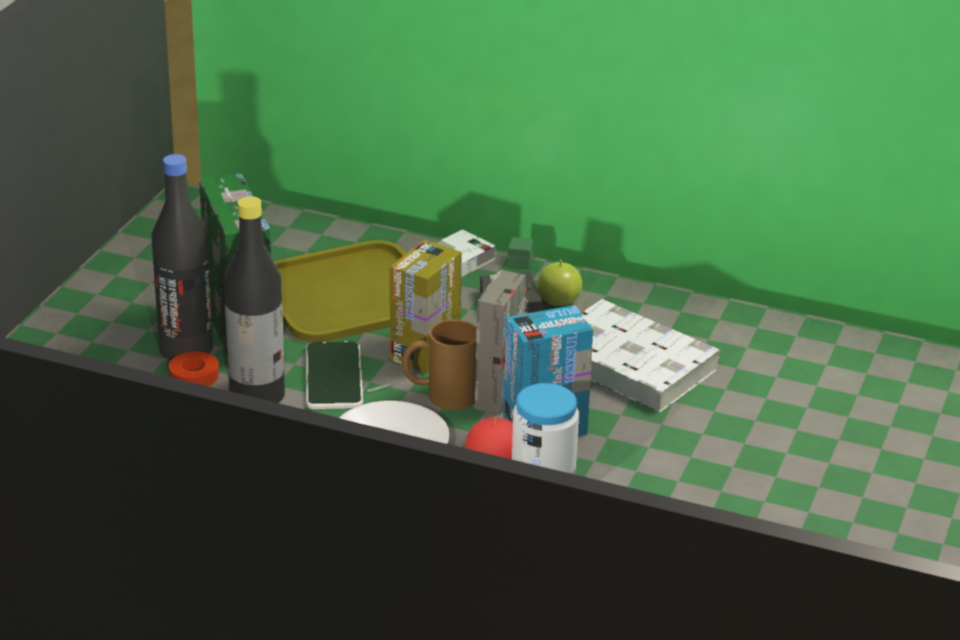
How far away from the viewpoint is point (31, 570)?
2.317 m

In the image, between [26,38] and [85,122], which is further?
[85,122]

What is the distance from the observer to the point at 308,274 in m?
3.238

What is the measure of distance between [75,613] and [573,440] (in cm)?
69.8

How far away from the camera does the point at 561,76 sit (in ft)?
10.775

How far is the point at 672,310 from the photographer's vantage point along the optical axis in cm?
317.9

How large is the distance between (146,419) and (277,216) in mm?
1274

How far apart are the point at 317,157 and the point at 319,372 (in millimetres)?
620

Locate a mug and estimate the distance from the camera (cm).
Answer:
[448, 364], 291.1 cm

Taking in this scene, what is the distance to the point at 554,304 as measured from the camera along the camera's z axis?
3165 millimetres

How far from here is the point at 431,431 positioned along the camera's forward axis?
288.4 cm

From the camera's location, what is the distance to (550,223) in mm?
3424

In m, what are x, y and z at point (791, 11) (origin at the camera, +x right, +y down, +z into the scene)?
(0.446, -0.442, 3.095)

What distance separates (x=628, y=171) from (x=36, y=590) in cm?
132.6

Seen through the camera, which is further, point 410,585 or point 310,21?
point 310,21

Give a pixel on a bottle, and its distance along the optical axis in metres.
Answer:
[254,312], 2.858 metres

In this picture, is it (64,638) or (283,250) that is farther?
(283,250)

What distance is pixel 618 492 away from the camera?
6.518 feet

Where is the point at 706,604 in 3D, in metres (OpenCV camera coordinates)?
(0.210, 0.264, 2.004)
